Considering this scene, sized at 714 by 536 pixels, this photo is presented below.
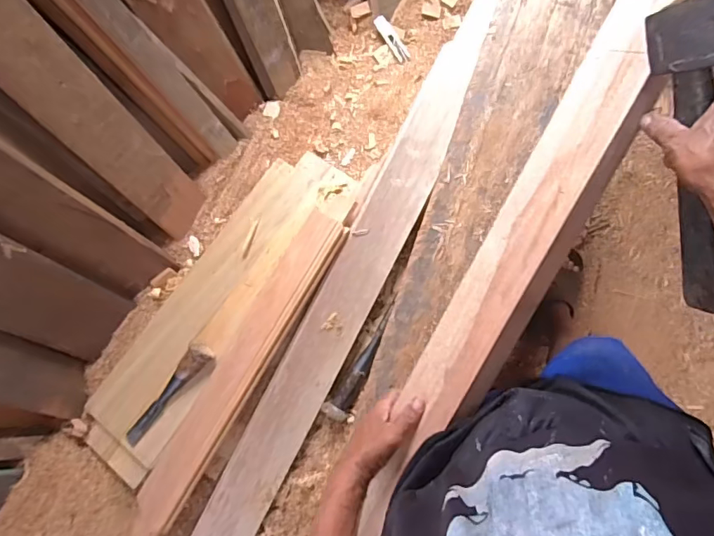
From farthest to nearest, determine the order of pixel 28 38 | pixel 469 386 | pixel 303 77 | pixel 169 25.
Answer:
pixel 303 77 → pixel 169 25 → pixel 28 38 → pixel 469 386

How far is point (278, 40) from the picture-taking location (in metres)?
1.053

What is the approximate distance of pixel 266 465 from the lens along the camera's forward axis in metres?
0.926

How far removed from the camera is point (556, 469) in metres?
0.358

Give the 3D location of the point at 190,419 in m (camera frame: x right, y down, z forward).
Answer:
(-0.302, 0.281, 0.946)

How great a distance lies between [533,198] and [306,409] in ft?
1.912

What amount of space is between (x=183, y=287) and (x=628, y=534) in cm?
92.9

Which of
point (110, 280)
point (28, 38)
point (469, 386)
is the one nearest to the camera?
point (469, 386)

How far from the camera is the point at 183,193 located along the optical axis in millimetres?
1006

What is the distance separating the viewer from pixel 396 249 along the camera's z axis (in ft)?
2.935

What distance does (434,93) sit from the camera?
2.832ft

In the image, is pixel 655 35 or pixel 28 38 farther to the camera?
pixel 28 38

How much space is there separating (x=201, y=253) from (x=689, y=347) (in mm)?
1204

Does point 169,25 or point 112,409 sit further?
point 112,409

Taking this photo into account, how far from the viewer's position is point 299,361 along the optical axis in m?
0.901

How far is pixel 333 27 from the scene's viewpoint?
117.1cm

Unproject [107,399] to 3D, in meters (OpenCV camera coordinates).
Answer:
(-0.480, 0.256, 1.015)

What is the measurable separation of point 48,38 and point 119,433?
69.3 centimetres

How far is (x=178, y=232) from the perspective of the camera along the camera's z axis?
1034mm

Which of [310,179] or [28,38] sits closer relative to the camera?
[28,38]

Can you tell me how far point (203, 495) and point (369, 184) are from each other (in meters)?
0.667

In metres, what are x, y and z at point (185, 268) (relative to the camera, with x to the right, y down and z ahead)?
(-0.345, -0.001, 1.044)

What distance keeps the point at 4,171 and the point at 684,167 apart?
897 millimetres
